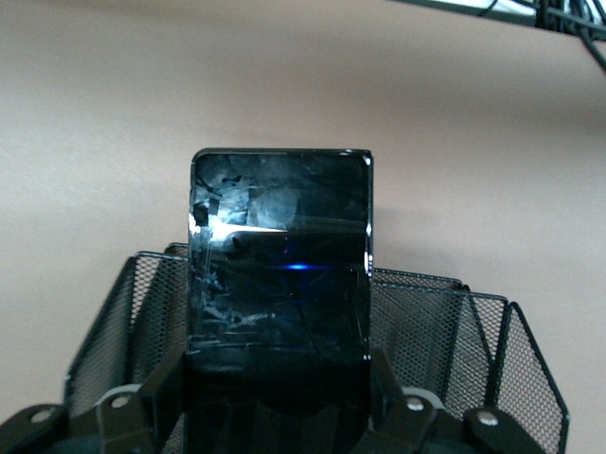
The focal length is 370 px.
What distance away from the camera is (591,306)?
1.064 ft

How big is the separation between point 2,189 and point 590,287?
491 mm

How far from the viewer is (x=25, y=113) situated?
10.70 inches

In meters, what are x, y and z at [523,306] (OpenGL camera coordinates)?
(0.191, -0.069, -0.318)

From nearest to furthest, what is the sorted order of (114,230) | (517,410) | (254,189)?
(254,189), (517,410), (114,230)

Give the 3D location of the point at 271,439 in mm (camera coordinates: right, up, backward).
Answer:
(-13, -84, -144)

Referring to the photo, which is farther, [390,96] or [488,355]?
[390,96]

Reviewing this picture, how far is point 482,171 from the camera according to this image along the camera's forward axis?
0.310 meters

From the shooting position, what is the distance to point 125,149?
0.280 m

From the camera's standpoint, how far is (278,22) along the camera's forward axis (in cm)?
29.0

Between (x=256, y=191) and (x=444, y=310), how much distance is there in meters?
0.227

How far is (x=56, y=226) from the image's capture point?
27.6 centimetres

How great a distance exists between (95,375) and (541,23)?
16.63 inches

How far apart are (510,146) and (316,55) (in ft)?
0.597

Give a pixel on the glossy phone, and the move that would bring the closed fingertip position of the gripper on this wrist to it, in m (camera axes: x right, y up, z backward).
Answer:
(280, 266), offset (0.001, 0.045, 0.018)

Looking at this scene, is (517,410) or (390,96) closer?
(517,410)

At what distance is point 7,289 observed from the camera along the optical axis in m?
0.274

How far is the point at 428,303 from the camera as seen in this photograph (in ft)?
1.002
